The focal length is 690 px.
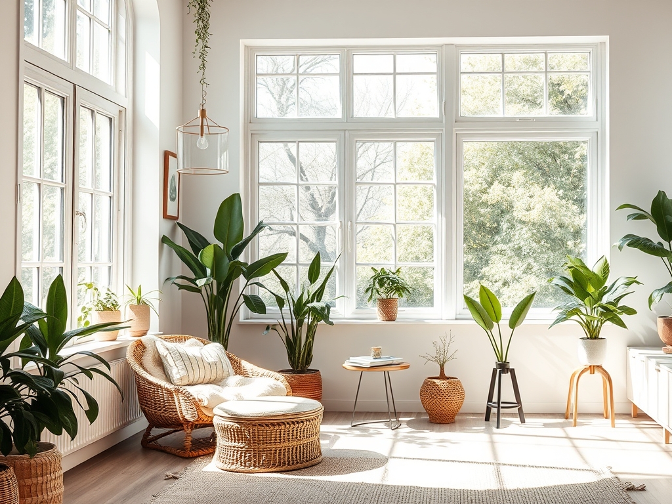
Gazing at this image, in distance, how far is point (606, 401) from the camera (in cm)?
514

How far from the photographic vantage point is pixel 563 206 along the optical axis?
563cm

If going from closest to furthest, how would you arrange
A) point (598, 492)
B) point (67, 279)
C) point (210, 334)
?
point (598, 492), point (67, 279), point (210, 334)

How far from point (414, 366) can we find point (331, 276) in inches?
40.1

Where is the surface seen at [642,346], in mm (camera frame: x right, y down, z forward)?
(2414, 742, 5314)

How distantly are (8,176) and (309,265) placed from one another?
9.07 feet

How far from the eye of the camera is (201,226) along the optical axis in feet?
18.8

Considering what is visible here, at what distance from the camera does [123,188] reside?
507cm

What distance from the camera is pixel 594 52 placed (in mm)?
5570

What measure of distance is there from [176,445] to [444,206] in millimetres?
2746

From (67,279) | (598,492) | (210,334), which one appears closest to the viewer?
(598,492)

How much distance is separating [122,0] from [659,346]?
4.80 metres

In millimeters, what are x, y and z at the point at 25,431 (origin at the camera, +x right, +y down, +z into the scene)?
(-1169, 678, 2690)

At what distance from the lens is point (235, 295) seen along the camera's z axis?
572 centimetres

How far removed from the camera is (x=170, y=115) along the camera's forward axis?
17.9ft

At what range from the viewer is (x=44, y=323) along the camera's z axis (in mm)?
3197

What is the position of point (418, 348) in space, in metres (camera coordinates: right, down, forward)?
(0.66, 0.77, 5.54)

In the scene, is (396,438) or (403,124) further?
(403,124)

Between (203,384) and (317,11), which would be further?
(317,11)

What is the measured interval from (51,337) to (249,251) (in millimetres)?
2726

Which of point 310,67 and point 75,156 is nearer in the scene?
point 75,156

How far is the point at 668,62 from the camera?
533cm

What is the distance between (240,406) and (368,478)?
820 mm
